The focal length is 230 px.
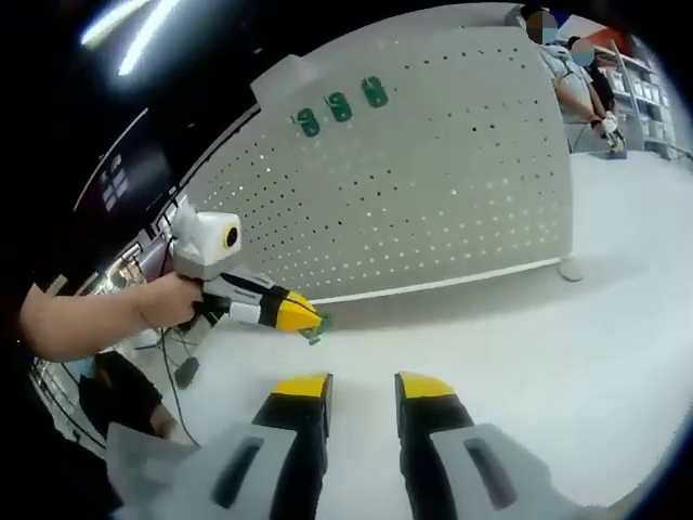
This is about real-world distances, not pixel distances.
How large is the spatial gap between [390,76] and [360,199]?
7.24 inches

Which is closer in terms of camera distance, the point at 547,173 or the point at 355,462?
the point at 355,462

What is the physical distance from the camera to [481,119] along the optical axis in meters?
0.213

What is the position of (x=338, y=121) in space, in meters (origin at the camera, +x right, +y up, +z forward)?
(-0.030, 0.194, 0.263)

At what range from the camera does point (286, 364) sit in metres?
0.355

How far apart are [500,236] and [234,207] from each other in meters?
0.473

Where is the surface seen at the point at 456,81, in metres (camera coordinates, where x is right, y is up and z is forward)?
(0.117, 0.226, 0.194)

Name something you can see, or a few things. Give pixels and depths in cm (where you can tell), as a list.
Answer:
- small green hook (324, 323): 24.3 cm
- white pegboard (433, 173): 27.4 cm
- white table (563, 358)
- person (563, 76)

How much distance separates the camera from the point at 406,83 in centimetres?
21.3

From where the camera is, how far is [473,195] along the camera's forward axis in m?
0.274

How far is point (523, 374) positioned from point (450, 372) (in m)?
0.089

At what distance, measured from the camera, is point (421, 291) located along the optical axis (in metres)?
0.380

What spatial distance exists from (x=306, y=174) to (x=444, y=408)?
13.22 inches

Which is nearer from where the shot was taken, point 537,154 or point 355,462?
point 355,462

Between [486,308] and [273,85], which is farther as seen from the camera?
[273,85]

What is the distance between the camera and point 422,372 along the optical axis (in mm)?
253

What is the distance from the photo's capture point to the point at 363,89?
0.753 feet

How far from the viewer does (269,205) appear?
0.370 meters
